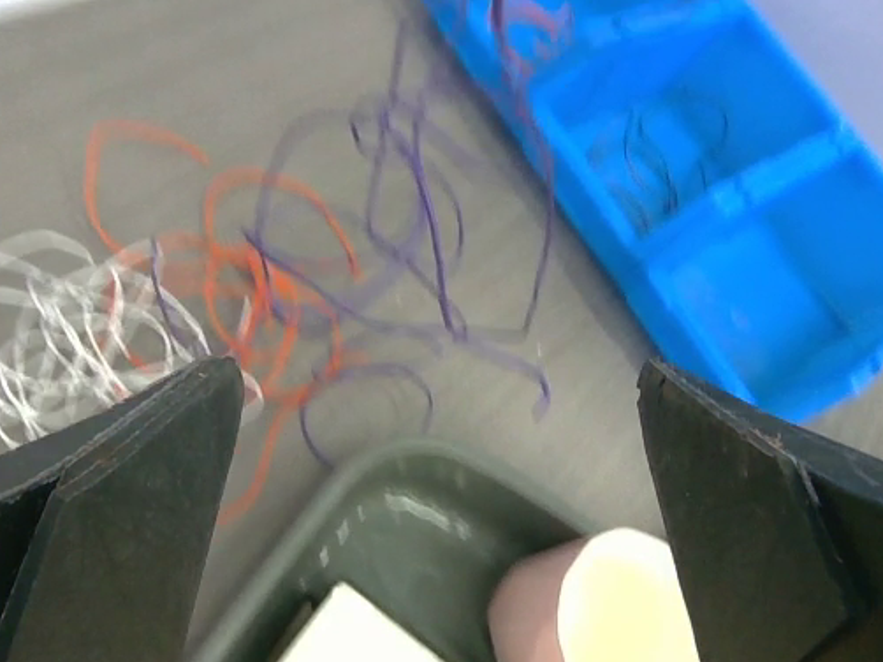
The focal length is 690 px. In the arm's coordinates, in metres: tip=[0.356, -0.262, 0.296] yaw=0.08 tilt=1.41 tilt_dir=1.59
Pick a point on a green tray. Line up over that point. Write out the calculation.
Green tray: pixel (423, 522)
Spot straight below the gripper: (293, 542)
Error right in the picture ≈ 0.082 m
Error up in the picture ≈ 0.026 m
Picture right, in the arm's axes = (cos(yaw), sin(yaw)) = (cos(0.08), sin(0.08)) = (0.997, 0.080)
Picture up, in the arm's axes = (-sin(yaw), cos(yaw)) = (-0.080, 0.997)
Move = error right × picture right + error up × picture up = 0.082 × (0.997, 0.080) + 0.026 × (-0.080, 0.997) = (0.080, 0.032) m
Goal = tip + move = (0.356, -0.262) + (0.080, 0.032) = (0.436, -0.230) m
Distance to move = √(0.080² + 0.032²) = 0.086 m
Lined up before moving (within 0.02 m)? 0.086 ≥ 0.02, so no
